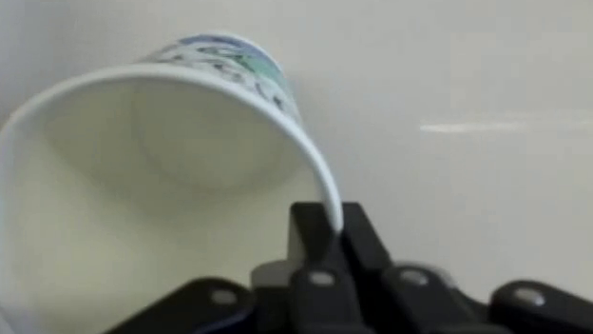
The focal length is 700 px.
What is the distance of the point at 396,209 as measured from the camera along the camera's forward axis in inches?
12.99

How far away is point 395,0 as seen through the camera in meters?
0.292

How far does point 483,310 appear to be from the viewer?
131 mm

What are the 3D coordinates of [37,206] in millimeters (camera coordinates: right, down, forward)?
(-68, 10, 177)

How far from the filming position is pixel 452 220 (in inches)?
13.18

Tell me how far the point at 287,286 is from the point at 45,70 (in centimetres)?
19.9

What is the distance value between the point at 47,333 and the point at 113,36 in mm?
153

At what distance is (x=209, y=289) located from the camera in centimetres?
11.9

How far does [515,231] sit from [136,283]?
0.670 feet

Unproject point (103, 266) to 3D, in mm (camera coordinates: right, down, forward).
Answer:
(-55, 29, 193)

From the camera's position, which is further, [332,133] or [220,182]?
[332,133]

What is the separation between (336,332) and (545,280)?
0.272 metres

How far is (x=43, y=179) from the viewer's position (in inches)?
7.01

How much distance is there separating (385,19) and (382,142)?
54mm

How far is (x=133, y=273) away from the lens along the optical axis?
19.9cm

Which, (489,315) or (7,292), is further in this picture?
(7,292)

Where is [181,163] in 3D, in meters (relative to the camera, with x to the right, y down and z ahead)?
(-0.040, -0.001, 0.237)

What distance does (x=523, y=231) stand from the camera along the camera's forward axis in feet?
1.116

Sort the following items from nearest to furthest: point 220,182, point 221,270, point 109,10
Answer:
point 221,270 < point 220,182 < point 109,10

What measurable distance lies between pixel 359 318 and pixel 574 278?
0.268 meters

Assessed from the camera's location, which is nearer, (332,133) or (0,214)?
(0,214)

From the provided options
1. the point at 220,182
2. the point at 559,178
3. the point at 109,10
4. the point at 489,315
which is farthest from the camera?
the point at 559,178

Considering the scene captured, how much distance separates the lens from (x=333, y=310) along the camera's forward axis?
11.8cm
